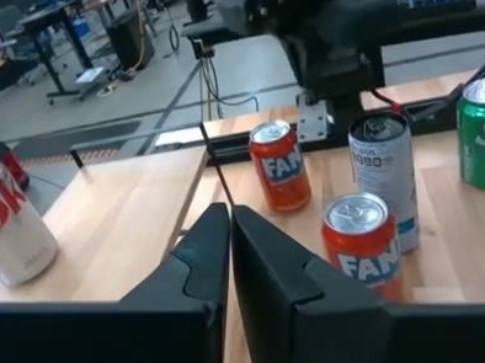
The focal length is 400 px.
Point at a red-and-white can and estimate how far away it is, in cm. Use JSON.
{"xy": [276, 153], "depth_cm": 50.6}
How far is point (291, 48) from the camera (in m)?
0.411
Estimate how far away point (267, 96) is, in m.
2.855
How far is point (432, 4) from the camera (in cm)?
77.8
